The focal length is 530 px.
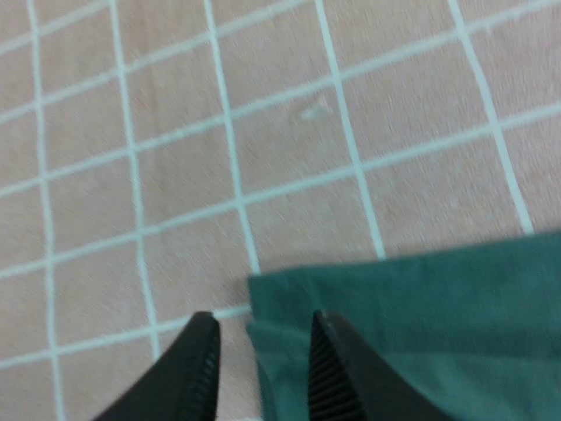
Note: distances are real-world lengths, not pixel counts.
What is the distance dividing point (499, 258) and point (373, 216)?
4.2 centimetres

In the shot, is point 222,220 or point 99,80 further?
point 99,80

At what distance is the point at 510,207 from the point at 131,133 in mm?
153

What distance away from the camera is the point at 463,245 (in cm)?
17.5

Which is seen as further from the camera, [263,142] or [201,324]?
[263,142]

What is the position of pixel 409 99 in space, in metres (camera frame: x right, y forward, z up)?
(0.046, 0.191, 0.040)

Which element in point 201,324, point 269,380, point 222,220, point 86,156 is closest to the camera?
point 201,324

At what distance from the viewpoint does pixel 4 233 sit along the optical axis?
24.0cm

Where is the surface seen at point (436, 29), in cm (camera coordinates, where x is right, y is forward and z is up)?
(5.6, 19.3, 6.5)

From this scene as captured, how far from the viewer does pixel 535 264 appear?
0.546 feet

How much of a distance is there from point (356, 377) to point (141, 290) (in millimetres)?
141

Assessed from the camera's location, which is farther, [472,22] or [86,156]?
[86,156]

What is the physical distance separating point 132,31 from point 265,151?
9.3 cm

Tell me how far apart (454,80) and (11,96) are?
8.15 inches

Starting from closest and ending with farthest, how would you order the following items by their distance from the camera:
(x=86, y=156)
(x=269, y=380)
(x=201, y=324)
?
(x=201, y=324) < (x=269, y=380) < (x=86, y=156)

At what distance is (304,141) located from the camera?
20.1 centimetres

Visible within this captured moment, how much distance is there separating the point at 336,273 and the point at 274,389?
0.045 m

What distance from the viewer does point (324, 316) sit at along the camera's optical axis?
4.40 inches

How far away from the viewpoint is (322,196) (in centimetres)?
19.4

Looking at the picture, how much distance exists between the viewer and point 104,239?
8.71 inches

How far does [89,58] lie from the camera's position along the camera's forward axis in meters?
0.247

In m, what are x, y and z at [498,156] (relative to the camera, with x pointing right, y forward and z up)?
(0.071, 0.178, 0.018)

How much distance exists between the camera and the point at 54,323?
0.722 feet
